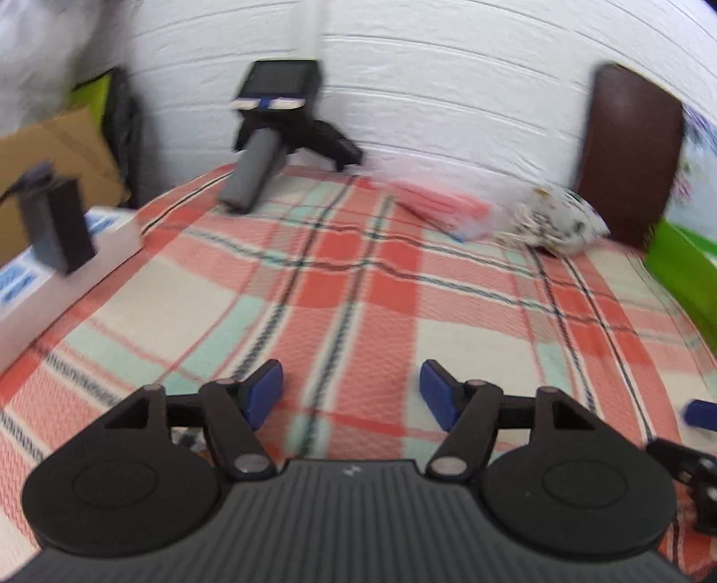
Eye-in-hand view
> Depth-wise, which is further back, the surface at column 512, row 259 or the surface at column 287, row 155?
The surface at column 287, row 155.
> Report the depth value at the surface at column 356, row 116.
Approx. 396 mm.
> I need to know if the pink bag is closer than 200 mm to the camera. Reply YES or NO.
NO.
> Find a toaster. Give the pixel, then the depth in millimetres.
This image doesn't seem to have a toaster in it.
